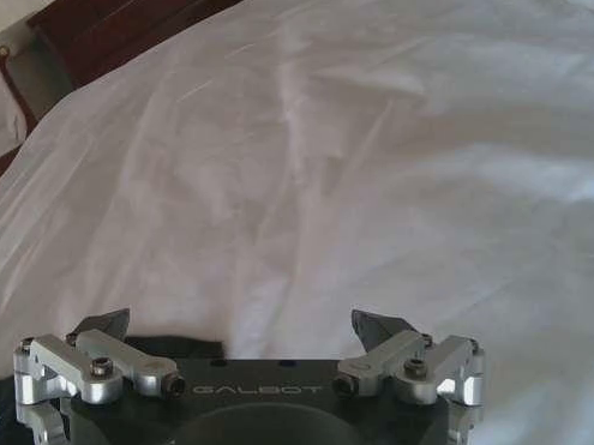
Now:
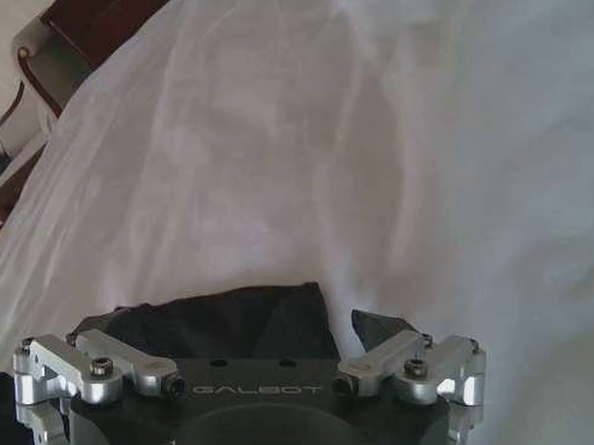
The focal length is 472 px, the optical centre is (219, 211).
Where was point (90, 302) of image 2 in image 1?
[47, 324]
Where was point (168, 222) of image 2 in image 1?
[122, 267]
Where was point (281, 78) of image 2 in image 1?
[231, 166]
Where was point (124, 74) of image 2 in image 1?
[102, 109]
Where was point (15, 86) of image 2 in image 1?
out of view
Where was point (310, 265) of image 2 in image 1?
[221, 327]
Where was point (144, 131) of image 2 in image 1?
[113, 175]
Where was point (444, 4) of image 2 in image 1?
[351, 148]
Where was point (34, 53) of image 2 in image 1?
[14, 54]
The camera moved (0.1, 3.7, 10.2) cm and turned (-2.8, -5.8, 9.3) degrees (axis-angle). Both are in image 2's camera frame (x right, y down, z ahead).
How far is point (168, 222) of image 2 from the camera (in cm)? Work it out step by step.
Match in image 1: (122, 267)
Lens distortion: small
With the camera's turn undone = (122, 267) rotated by (2.8, 5.8, -9.3) degrees = (179, 254)
Shift in y = 254 - 222 = 32 px
Pixels from centre = 254 - 211 = 43 px
Depth = (focal length · move down - pixels from centre · move ahead) / shift = (472 · 3.7 - 43 · 10.2) / 32 = (1746.4 - 438.6) / 32 = 1307.8 / 32 = 40.9 cm
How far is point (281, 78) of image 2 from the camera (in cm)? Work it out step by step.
Match in image 1: (231, 166)
Lens distortion: small
With the camera's turn undone = (231, 166) rotated by (2.8, 5.8, -9.3) degrees = (270, 137)
Shift in y = 137 - 78 = 59 px
Pixels from centre = 137 - 211 = -74 px
Depth = (focal length · move down - pixels from centre · move ahead) / shift = (472 · 3.7 - (-74) · 10.2) / 59 = (1746.4 - (-754.8)) / 59 = 2501.2 / 59 = 42.4 cm
